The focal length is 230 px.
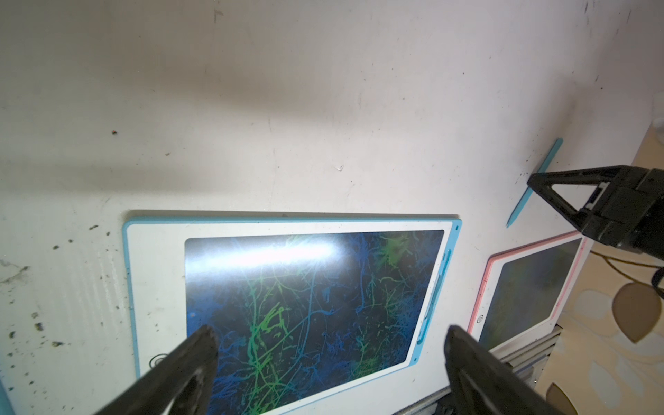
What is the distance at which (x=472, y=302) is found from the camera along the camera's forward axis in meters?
0.33

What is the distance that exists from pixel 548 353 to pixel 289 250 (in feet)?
2.48

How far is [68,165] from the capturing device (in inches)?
4.49

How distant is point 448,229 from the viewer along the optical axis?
250 millimetres

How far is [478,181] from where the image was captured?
25.1cm

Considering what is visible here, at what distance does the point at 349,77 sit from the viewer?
160 millimetres

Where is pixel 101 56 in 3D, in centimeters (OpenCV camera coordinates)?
(-10.7, -6.6, 10.8)

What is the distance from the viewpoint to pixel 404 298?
255mm

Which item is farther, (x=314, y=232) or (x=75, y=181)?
(x=314, y=232)

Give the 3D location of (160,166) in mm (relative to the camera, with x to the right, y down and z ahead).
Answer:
(-95, -21, 130)

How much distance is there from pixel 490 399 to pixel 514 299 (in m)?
0.41

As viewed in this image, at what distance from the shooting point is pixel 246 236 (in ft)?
0.53

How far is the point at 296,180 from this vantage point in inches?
6.51

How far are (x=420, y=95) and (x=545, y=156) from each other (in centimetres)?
22.8

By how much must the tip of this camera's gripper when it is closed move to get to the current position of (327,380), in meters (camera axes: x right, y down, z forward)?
(-0.004, 0.119, 0.146)

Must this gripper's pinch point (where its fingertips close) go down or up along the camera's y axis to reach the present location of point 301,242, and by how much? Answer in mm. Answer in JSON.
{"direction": "up", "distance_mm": 25}

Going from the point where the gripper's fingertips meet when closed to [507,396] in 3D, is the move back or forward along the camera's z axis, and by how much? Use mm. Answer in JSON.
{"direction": "back", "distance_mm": 34}

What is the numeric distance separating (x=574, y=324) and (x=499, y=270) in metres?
0.43

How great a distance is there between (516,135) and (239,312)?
32.3cm

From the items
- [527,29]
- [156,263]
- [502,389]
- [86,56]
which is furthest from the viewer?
[527,29]

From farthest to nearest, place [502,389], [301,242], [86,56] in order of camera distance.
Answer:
1. [301,242]
2. [86,56]
3. [502,389]

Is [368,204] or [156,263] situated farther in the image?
[368,204]

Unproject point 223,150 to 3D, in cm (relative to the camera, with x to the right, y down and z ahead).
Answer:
(-6.5, -3.2, 14.1)

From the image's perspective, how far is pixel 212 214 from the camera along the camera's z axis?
149mm

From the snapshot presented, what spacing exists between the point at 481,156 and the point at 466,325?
0.24m

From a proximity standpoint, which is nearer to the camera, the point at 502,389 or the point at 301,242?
the point at 502,389

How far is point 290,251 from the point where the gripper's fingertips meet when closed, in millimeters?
91
